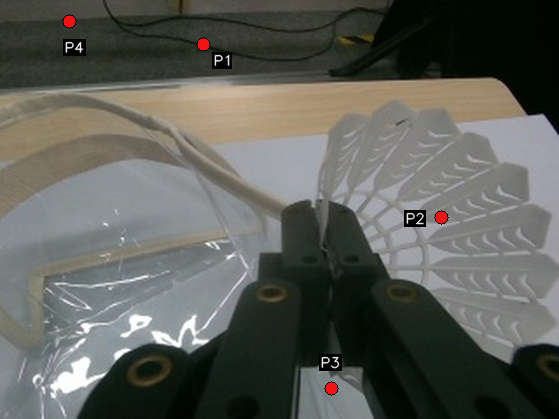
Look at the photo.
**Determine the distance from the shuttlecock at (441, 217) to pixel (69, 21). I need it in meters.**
About 1.55 metres.

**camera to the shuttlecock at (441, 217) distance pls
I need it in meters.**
About 0.15 metres.

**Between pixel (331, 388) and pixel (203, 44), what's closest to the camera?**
Pixel (331, 388).

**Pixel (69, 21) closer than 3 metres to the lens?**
Yep.

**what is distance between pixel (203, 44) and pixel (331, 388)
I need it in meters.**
About 1.39 metres.

